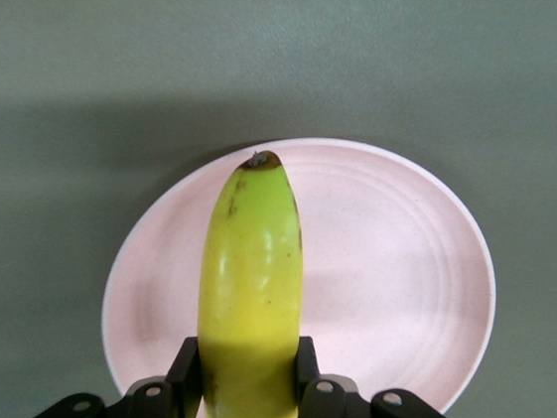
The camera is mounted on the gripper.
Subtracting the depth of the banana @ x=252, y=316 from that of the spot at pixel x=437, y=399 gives 8.8 centimeters.
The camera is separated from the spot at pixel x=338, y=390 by 11.4 centimeters.
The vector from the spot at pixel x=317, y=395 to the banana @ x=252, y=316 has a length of 3.1 centimeters.
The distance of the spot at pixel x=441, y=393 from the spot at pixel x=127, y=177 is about 20.5 centimeters.
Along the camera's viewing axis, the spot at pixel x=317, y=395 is 11.2 centimeters out.
